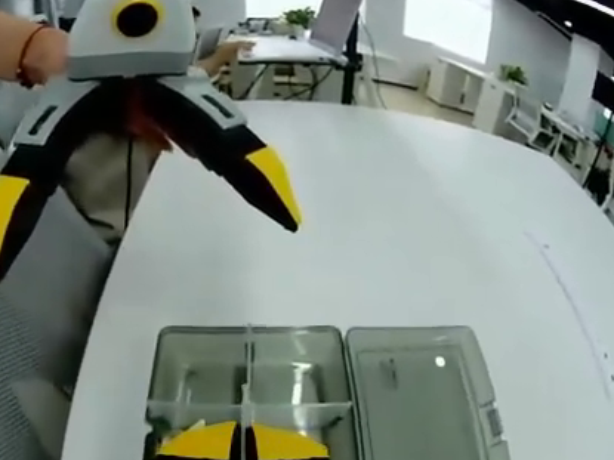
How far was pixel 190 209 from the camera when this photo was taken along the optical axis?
339mm

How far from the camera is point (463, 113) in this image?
4114 millimetres

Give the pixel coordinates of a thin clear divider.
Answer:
(246, 380)

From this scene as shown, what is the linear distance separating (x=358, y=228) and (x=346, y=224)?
14 millimetres

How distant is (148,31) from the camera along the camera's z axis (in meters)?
0.131

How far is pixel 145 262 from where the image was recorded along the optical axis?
26.9cm

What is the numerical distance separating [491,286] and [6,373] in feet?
1.499

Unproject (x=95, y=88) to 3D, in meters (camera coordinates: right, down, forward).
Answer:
(-0.114, -0.090, 0.138)

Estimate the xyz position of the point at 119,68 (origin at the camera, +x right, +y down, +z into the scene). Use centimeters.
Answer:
(-10.1, -10.1, 14.3)

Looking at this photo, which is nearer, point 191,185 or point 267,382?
point 267,382

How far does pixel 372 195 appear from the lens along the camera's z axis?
40.2 cm

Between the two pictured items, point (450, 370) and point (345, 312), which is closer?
point (450, 370)

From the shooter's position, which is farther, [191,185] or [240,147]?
[191,185]

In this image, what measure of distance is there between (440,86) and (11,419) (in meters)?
4.982

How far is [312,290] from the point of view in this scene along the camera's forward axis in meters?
0.268

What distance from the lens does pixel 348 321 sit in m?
0.247

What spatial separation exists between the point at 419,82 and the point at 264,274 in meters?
5.118

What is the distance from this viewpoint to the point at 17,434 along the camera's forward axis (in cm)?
10.8
